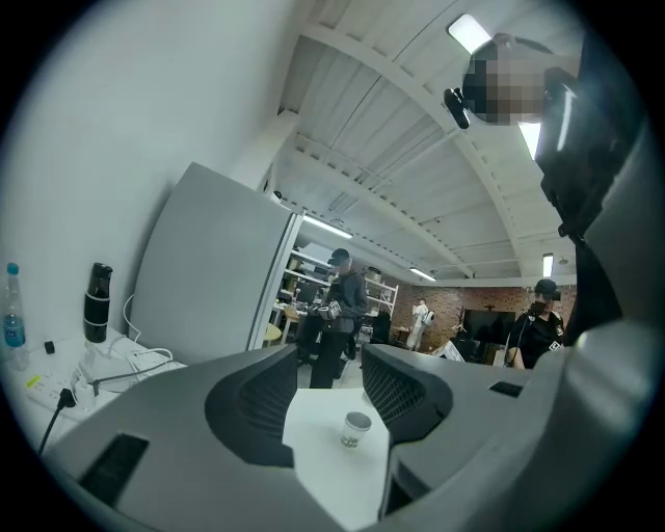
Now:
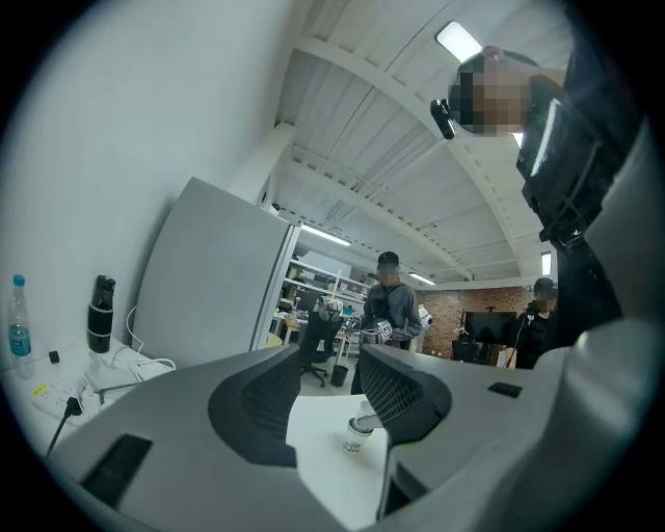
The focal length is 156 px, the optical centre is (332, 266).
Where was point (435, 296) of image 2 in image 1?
[435, 292]
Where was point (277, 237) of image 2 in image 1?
[279, 226]
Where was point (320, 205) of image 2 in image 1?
[323, 196]
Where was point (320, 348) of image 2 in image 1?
[319, 340]
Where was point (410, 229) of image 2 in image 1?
[413, 223]
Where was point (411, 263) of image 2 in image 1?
[413, 258]
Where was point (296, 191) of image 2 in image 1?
[298, 181]
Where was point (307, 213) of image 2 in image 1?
[308, 204]
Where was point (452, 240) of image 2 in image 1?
[454, 236]
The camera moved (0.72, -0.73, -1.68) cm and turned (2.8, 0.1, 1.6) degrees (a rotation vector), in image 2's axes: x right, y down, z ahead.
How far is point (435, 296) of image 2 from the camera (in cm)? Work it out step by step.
Same point in image 1: (435, 292)
Lens distortion: too large to triangulate
Estimated depth ≈ 470.0 cm
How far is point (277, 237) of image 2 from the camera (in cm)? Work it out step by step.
Same point in image 1: (279, 226)
Lens distortion: small
Without the rotation = (279, 226) rotated by (-2.8, -0.1, -1.6) degrees = (278, 235)
Parallax in y = 235 - 237 = -2 px, too small to triangulate
Estimated depth ≈ 68.3 cm
